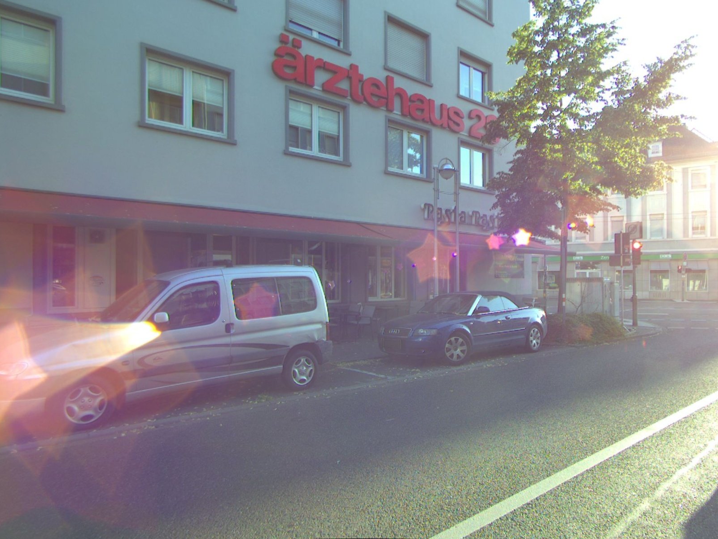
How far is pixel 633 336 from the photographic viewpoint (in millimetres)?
12115

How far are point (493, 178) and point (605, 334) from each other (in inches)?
212

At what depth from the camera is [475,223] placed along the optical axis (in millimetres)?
16106

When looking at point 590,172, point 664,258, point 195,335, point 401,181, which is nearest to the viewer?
point 195,335

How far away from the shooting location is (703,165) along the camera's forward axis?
35.6 m

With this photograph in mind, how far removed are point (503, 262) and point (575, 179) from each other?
5.00m

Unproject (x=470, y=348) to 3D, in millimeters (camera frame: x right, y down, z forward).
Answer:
(2164, 1479, 8564)

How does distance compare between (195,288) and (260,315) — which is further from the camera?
(260,315)

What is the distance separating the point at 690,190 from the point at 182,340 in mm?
43073

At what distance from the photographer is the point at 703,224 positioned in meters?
35.5

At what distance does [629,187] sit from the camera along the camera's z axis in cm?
1091

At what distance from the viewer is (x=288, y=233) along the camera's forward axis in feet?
30.2

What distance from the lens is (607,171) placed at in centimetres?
1096

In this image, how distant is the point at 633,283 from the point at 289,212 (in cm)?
3695

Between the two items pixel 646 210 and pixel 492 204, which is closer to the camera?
pixel 492 204

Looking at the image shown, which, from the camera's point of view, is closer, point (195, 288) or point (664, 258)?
point (195, 288)

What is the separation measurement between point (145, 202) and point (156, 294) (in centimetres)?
454

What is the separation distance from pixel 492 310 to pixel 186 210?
654 cm

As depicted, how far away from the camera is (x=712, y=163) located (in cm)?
3530

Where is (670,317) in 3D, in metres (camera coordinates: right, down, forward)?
(12.56, 1.88, 17.51)

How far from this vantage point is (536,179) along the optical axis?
12.5 metres

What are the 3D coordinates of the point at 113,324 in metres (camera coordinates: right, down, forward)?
(-2.79, 0.60, 5.08)

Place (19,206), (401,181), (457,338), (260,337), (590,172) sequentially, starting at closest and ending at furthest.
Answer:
1. (260,337)
2. (19,206)
3. (457,338)
4. (590,172)
5. (401,181)
